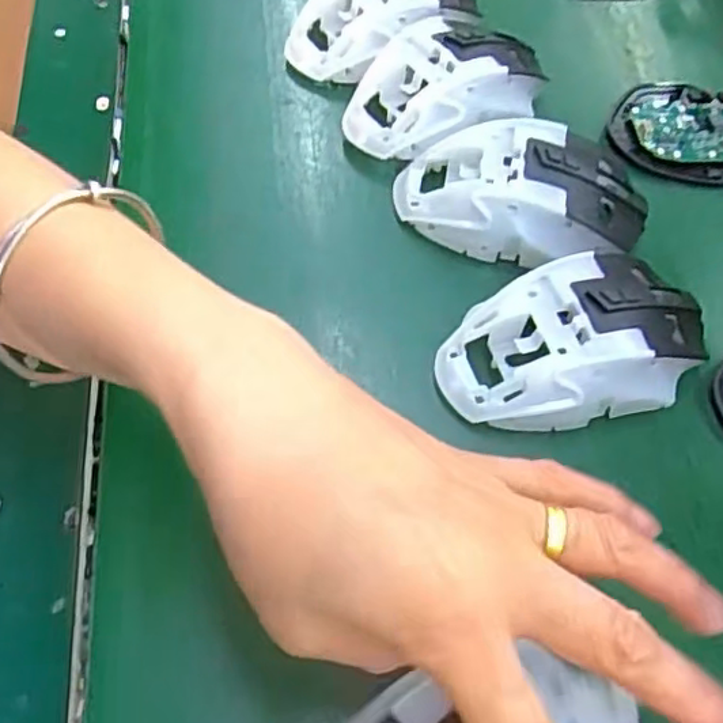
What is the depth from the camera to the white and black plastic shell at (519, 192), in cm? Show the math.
Edges: (396, 213), (626, 174)
True size across the view ≈ 10.9 cm
Apparent size = √((626 − 396)² + (213 − 174)²) = 233 px
Focal length ≈ 770 px
Depth = focal length × true size ÷ apparent size = 770 × 10.9 ÷ 233 = 36.0 cm
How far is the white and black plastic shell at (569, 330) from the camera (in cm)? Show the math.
Edges: (433, 372), (700, 308)
True size across the view ≈ 11.4 cm
Apparent size = √((700 − 433)² + (372 − 308)²) = 275 px
Depth = focal length × true size ÷ apparent size = 770 × 11.4 ÷ 275 = 31.9 cm
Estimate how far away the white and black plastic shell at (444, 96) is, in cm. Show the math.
Edges: (342, 132), (538, 61)
True size across the view ≈ 10.7 cm
Apparent size = √((538 − 342)² + (132 − 61)²) = 208 px
Depth = focal length × true size ÷ apparent size = 770 × 10.7 ÷ 208 = 39.6 cm
